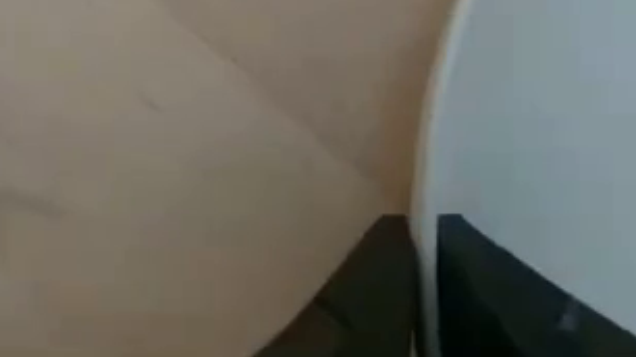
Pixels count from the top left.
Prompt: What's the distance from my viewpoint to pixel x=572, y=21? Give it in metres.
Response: 0.105 metres from the camera.

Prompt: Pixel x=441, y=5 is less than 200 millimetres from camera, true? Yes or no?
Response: yes

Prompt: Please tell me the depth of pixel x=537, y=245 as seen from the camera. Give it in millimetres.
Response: That's 107 millimetres.

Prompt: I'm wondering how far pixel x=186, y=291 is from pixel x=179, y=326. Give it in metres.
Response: Around 0.005 metres, point to point.

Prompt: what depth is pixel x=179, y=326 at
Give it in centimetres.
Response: Its depth is about 10.0 centimetres.

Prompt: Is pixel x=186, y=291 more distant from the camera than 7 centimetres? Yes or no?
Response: yes

